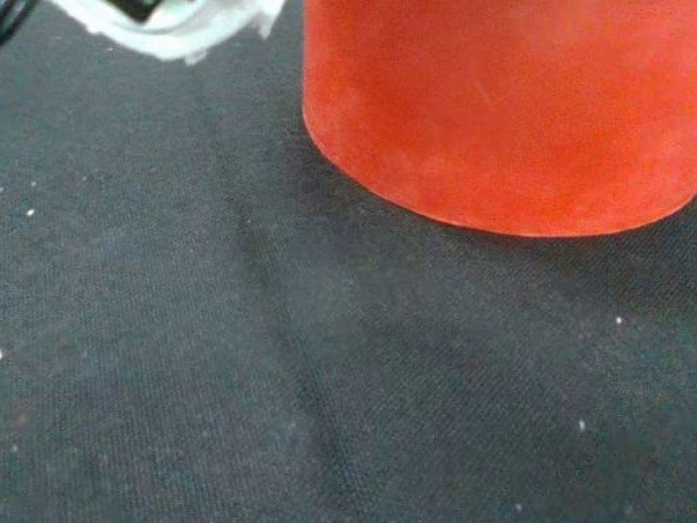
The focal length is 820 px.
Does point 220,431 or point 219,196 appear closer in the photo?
point 220,431

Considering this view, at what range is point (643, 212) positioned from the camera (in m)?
0.160

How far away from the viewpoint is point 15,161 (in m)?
0.166

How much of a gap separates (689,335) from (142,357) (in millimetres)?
89

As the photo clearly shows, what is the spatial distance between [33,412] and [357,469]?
47 mm

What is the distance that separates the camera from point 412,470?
11.4cm

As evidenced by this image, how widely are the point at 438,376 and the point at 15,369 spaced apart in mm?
64

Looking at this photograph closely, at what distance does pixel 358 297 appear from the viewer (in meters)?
0.141

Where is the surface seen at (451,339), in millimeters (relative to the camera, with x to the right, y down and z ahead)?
(17, 13, 135)

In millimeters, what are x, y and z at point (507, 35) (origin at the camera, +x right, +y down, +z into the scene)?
(26, -37, 135)

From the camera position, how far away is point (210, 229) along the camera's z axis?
15.3 cm

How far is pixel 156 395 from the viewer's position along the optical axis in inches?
4.80

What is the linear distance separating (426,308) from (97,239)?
0.060 meters

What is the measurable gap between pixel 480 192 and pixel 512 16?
34mm

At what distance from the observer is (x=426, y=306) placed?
0.141 meters

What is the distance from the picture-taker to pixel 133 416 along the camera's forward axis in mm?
119

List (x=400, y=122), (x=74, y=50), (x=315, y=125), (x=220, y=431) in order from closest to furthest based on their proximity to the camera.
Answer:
(x=220, y=431), (x=400, y=122), (x=315, y=125), (x=74, y=50)

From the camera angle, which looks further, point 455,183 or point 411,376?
point 455,183

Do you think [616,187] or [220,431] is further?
[616,187]

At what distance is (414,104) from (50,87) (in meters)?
0.091

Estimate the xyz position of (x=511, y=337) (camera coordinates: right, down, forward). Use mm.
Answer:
(27, 12, 136)

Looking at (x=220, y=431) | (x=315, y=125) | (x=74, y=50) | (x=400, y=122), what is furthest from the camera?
(x=74, y=50)

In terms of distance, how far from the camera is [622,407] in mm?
126
